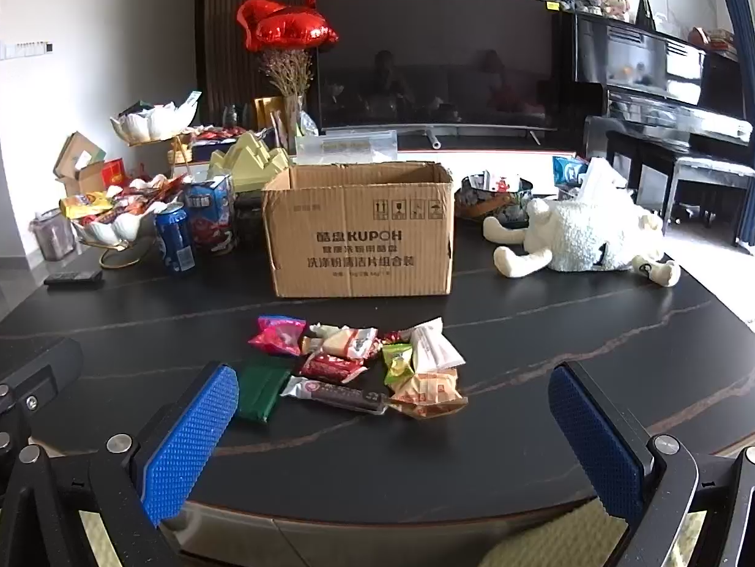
Operator: If you flipped this picture across its vertical axis, on which side of the blue can at (175, 237) would the plush toy at (584, 239) be: right or left?
Robot: left
Operator: If the blue can at (175, 237) should be pushed toward the plush toy at (584, 239), do the fingers go on its left or right side in the camera image?
Robot: left
